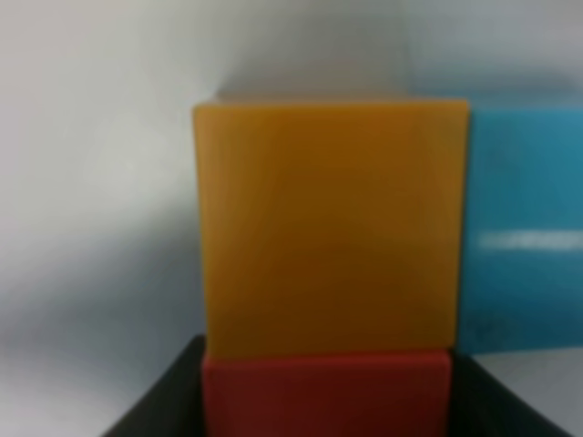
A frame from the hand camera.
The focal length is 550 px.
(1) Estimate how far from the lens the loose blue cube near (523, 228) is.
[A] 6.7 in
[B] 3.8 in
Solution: B
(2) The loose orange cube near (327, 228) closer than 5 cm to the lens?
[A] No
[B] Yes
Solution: A
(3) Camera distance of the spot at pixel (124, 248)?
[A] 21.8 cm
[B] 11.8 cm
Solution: B
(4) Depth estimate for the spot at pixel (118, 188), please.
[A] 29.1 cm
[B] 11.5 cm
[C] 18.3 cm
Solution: B
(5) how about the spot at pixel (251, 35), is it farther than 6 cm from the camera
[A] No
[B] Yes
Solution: B
